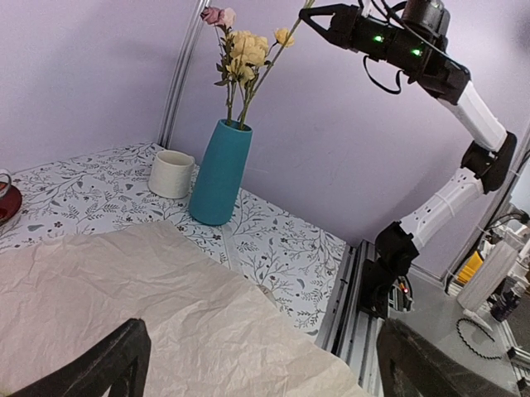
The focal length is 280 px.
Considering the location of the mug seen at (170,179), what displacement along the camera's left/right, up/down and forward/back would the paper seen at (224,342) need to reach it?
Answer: left by 156 mm, up by 228 mm, forward by 273 mm
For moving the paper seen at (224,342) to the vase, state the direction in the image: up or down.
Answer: up
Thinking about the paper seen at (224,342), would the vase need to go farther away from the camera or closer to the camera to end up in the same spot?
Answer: closer
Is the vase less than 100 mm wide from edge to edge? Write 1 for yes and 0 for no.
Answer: 1
